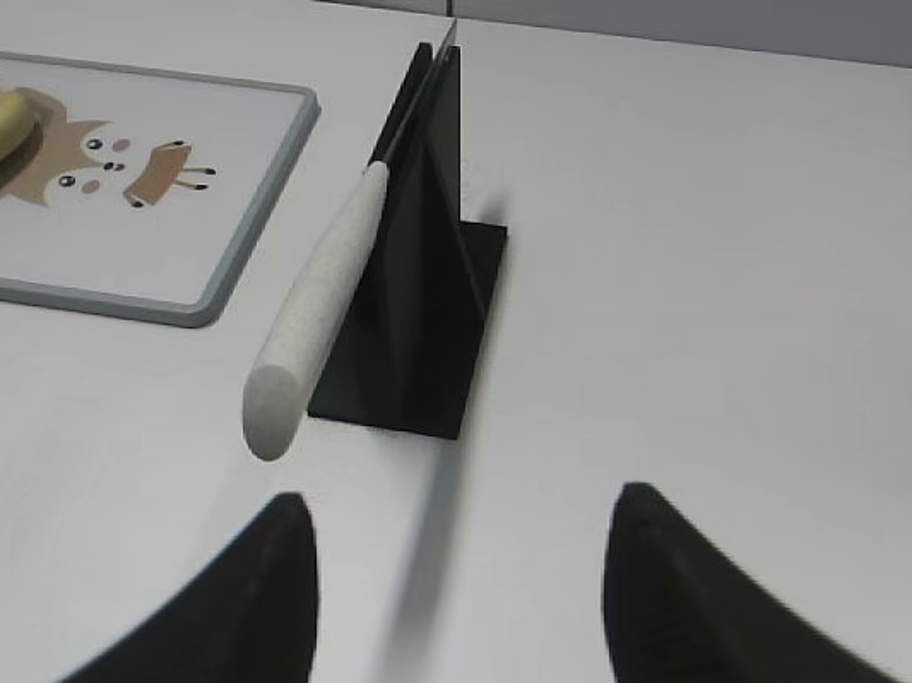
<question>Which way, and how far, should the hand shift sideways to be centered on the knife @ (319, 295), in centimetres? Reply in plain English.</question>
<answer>Probably 4.5 centimeters to the left.</answer>
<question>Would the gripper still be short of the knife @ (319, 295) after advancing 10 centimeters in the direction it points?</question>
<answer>Yes.</answer>
